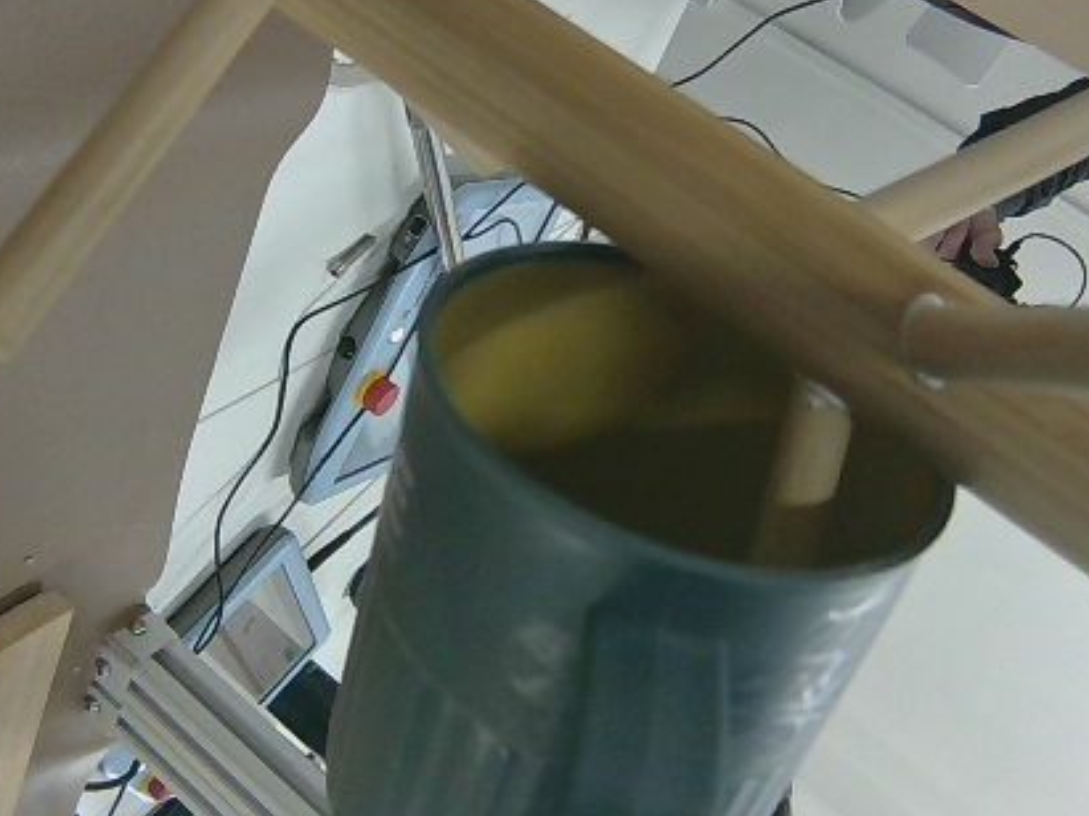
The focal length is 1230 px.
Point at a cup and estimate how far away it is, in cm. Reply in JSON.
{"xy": [584, 700], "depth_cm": 14.5}
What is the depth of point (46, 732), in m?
0.627
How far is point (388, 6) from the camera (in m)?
0.189
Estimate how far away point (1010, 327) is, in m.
0.141
